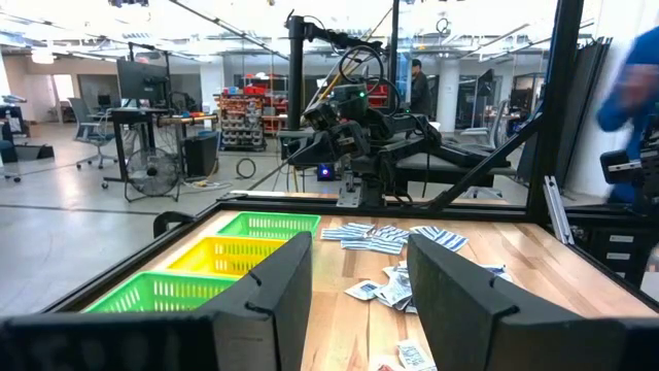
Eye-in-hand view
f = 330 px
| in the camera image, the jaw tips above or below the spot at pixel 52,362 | above |
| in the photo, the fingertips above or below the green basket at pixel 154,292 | above |
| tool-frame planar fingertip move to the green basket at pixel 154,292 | left 21 cm, down 19 cm |
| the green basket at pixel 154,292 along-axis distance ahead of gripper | 22 cm |
